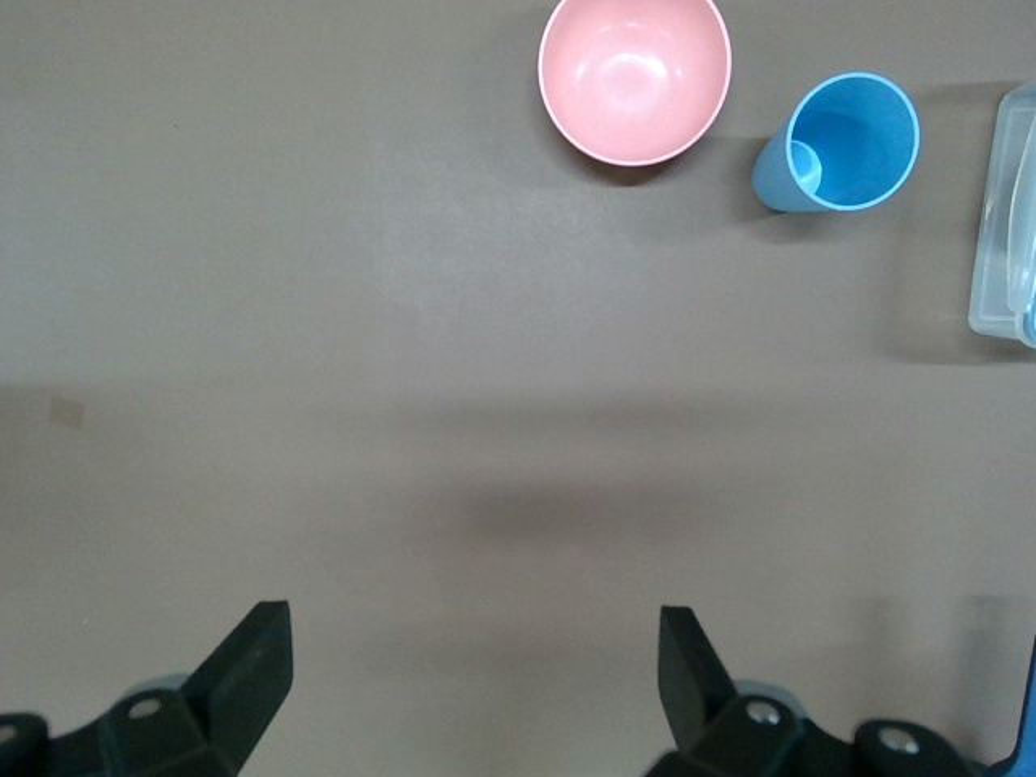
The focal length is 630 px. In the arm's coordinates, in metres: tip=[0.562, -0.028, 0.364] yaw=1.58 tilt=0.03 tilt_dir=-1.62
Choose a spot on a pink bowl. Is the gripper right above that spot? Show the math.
Pink bowl: pixel (633, 78)
Going straight down, the gripper lands at: (519, 412)
Gap right in the picture ≈ 0.090 m
Gap up in the picture ≈ 0.260 m
Picture right, in the arm's axes = (cos(yaw), sin(yaw)) = (cos(1.58), sin(1.58)) = (-0.009, 1.000)
Picture up, in the arm's axes = (-sin(yaw), cos(yaw)) = (-1.000, -0.009)
Move = gap right × picture right + gap up × picture up = 0.090 × (-0.009, 1.000) + 0.260 × (-1.000, -0.009) = (-0.261, 0.088) m
Target = tip + move = (0.562, -0.028) + (-0.261, 0.088) = (0.301, 0.060) m
Distance to move = √((-0.261)² + 0.088²) = 0.275 m
Lined up (within 0.02 m)? 0.275 ≥ 0.02, so no
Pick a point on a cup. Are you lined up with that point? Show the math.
Cup: pixel (845, 146)
Going straight down, the gripper lands at: (519, 412)
Gap right in the picture ≈ 0.241 m
Gap up in the picture ≈ 0.202 m
Picture right, in the arm's axes = (cos(yaw), sin(yaw)) = (cos(1.58), sin(1.58)) = (-0.009, 1.000)
Picture up, in the arm's axes = (-sin(yaw), cos(yaw)) = (-1.000, -0.009)
Move = gap right × picture right + gap up × picture up = 0.241 × (-0.009, 1.000) + 0.202 × (-1.000, -0.009) = (-0.204, 0.239) m
Target = tip + move = (0.562, -0.028) + (-0.204, 0.239) = (0.358, 0.211) m
Distance to move = √((-0.204)² + 0.239²) = 0.314 m
Lined up (within 0.02 m)? 0.314 ≥ 0.02, so no
